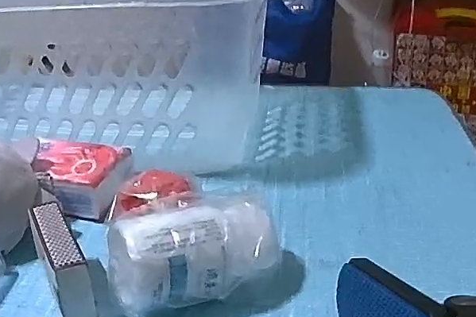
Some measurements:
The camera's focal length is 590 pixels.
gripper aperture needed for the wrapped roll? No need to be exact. 50 mm.
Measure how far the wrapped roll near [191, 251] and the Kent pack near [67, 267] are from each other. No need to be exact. 51 mm.
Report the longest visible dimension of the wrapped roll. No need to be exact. 75 mm.
